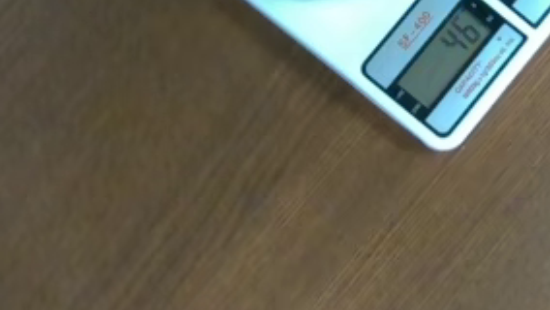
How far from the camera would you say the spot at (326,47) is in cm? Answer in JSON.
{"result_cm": 31.8}

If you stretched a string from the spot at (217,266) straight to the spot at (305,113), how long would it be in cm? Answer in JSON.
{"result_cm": 9.2}

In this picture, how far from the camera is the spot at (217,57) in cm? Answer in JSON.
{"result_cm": 35.6}

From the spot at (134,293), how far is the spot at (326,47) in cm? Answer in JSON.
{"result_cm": 16.2}

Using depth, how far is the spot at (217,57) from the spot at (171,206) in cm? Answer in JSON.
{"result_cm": 8.4}

